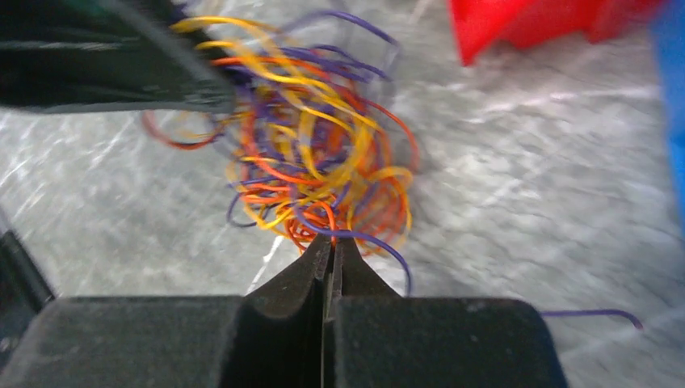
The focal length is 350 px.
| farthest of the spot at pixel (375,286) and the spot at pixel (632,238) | the spot at pixel (632,238) |
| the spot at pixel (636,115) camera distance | 0.15 meters |
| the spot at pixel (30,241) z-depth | 0.34 meters |
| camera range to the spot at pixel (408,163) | 0.19 meters |
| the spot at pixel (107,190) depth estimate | 0.29 meters |
